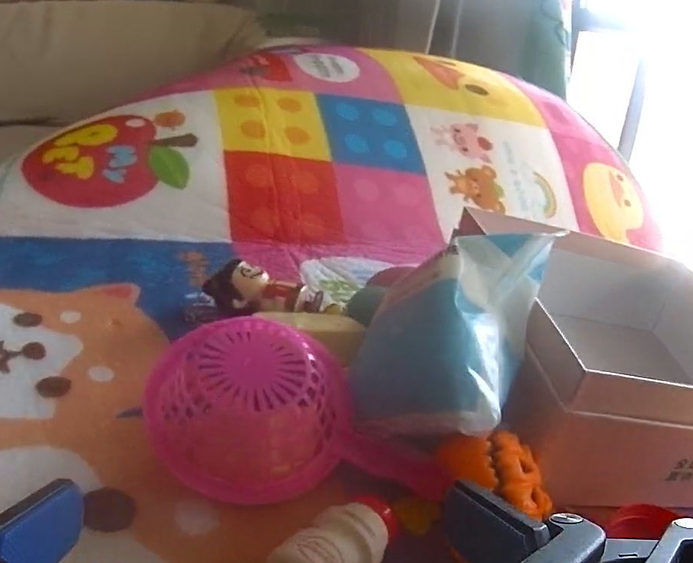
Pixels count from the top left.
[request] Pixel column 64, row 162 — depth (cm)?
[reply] about 40.1 cm
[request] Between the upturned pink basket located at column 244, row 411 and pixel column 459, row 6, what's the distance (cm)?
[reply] about 88.5 cm
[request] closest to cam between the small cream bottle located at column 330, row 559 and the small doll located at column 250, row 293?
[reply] the small cream bottle
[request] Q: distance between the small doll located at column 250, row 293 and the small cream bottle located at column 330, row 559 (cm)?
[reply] about 17.3 cm
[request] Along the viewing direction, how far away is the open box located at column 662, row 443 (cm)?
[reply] about 21.4 cm
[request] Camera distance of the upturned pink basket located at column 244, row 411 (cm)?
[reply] about 18.5 cm
